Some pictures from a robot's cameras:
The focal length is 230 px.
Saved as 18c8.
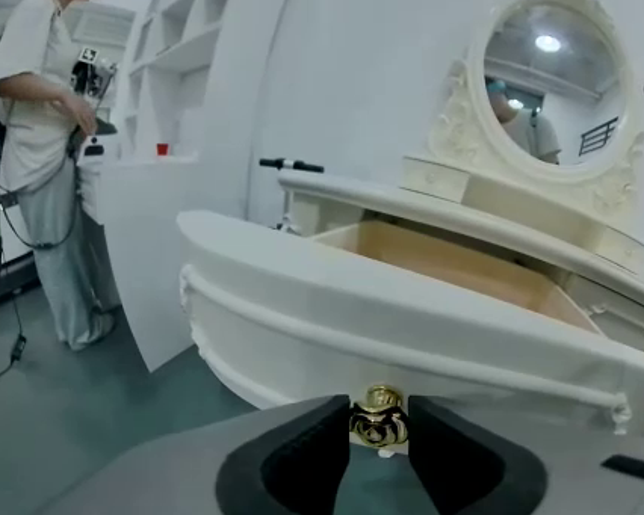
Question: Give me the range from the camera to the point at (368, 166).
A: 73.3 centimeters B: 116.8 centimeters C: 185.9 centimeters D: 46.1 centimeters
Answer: A

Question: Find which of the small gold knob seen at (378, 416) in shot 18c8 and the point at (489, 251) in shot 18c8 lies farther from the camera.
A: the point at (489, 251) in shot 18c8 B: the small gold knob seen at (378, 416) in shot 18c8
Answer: A

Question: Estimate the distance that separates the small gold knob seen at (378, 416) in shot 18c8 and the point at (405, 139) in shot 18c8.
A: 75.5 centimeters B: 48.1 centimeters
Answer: A

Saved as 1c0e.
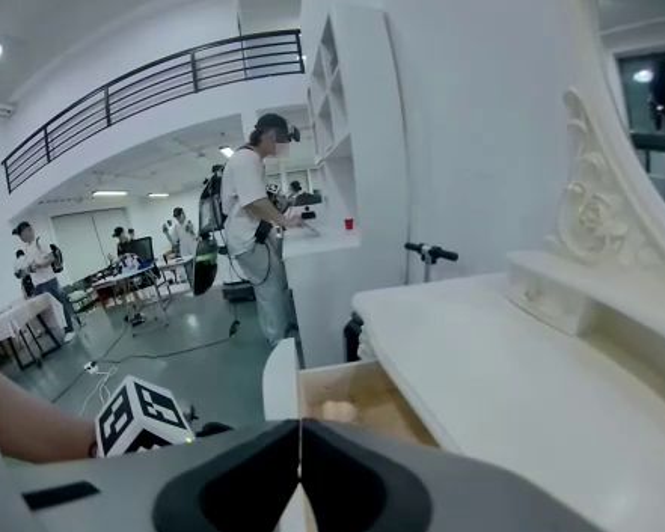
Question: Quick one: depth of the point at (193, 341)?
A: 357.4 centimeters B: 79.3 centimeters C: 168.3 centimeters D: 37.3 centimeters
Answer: C

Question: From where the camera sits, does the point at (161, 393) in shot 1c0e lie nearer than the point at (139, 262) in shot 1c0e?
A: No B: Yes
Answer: B

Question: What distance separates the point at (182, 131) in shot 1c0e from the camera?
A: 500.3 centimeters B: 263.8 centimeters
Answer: B

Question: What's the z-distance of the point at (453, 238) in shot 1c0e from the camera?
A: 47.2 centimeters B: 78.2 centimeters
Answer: B

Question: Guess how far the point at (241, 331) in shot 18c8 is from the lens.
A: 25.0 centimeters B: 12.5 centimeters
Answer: B

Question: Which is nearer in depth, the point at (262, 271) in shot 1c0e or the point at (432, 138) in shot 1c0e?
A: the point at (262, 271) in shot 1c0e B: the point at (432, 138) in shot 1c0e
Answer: B

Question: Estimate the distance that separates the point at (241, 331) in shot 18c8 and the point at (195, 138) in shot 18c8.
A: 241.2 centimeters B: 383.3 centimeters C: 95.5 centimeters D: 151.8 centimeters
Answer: C

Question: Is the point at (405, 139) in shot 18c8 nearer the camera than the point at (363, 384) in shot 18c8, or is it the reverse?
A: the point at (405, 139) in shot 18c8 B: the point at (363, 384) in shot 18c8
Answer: B

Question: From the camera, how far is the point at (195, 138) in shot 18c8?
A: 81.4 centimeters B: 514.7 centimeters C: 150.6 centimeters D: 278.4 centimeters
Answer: A

